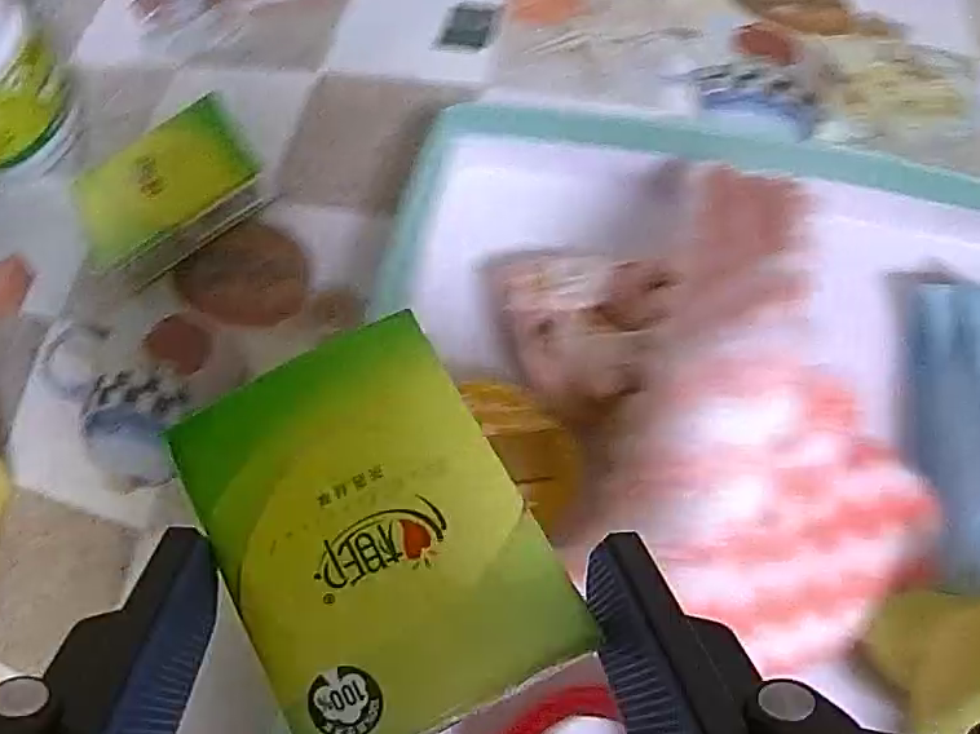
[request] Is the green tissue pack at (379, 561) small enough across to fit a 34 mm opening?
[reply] No.
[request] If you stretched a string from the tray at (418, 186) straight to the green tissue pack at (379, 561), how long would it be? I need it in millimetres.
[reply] 146 mm.
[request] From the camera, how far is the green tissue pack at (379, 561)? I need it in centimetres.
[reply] 11.1 cm.
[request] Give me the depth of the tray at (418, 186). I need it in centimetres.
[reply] 23.5 cm.
